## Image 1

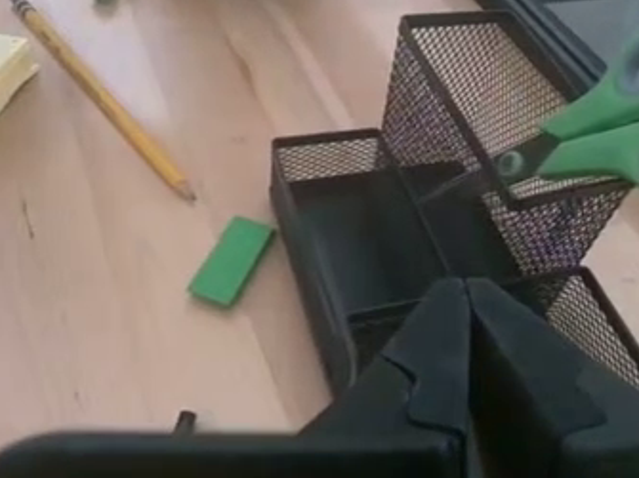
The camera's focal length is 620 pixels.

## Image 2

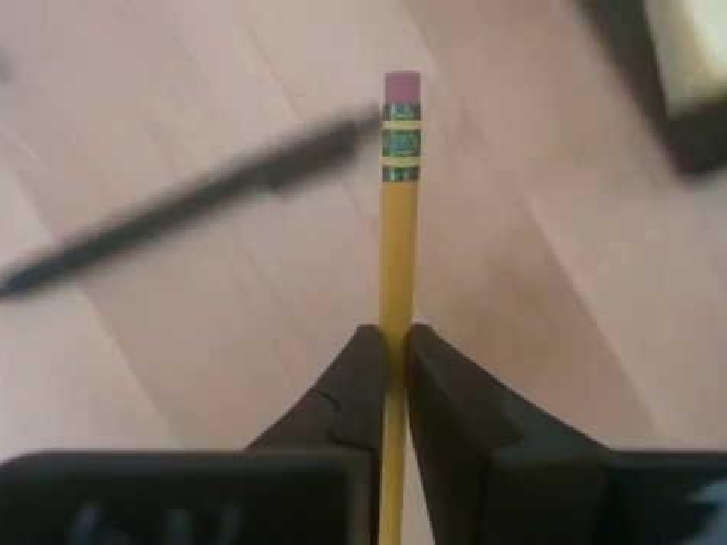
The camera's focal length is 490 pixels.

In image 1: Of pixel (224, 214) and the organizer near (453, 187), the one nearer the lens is the organizer near (453, 187).
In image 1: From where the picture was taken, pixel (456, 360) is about 2.9 inches away.
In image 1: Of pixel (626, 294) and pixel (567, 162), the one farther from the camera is pixel (626, 294).
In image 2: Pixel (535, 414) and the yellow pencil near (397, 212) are 1.7 inches apart.
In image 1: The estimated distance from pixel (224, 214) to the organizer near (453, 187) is 4.4 inches.
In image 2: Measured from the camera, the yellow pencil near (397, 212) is 3.6 inches away.
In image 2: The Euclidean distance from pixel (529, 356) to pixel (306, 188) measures 3.5 inches.
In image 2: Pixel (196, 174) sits 6.3 inches from the camera.
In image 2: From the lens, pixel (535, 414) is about 2.7 inches away.
